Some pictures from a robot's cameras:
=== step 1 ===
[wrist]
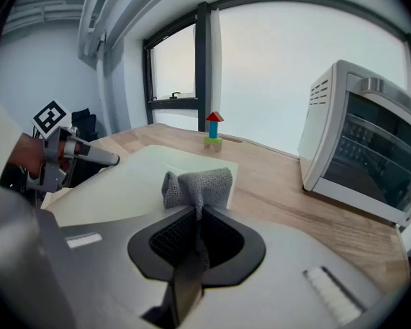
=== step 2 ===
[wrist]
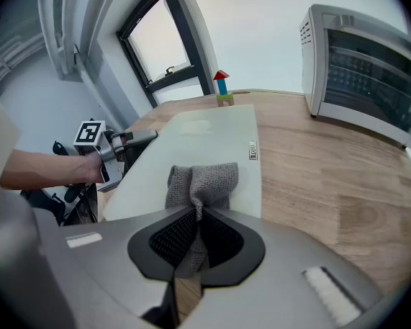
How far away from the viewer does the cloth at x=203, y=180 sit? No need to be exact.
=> I'd estimate 108 mm.
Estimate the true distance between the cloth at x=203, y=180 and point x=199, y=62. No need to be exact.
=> Just about 915 mm.
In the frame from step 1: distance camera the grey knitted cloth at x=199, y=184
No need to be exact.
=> The depth is 104 mm.
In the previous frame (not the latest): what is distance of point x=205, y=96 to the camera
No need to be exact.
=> The camera is 722 mm from point x=205, y=96.
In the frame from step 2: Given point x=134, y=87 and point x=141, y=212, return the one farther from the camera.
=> Point x=134, y=87 is more distant.
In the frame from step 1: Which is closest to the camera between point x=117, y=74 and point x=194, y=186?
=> Point x=194, y=186 sits closer.
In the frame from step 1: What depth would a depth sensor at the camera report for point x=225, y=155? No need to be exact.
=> Roughly 360 mm.
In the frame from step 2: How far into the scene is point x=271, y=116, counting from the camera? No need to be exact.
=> The depth is 265 mm.
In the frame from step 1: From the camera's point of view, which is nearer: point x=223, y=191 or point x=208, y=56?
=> point x=223, y=191
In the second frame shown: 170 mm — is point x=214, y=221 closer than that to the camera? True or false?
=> true
